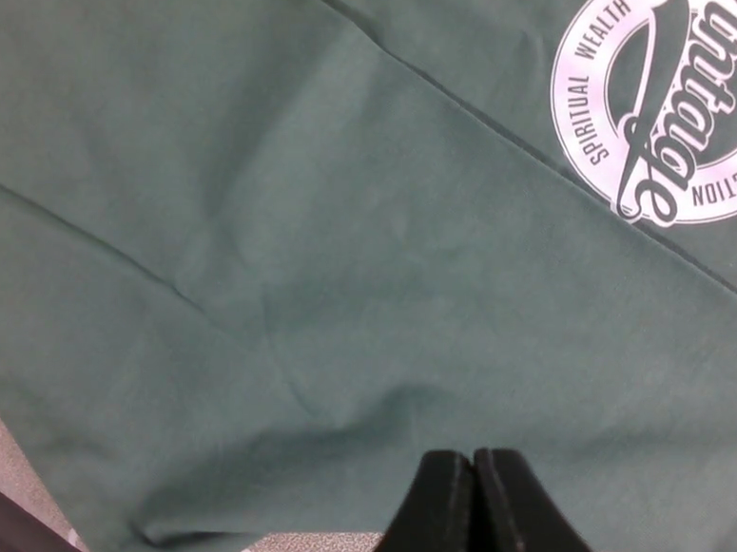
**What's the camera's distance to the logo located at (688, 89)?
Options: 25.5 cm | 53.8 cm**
25.5 cm

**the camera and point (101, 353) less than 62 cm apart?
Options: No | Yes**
Yes

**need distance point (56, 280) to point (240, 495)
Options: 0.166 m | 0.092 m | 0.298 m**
0.092 m

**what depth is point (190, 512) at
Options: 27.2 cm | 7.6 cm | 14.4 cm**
27.2 cm

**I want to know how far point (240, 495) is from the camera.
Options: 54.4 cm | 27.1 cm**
27.1 cm

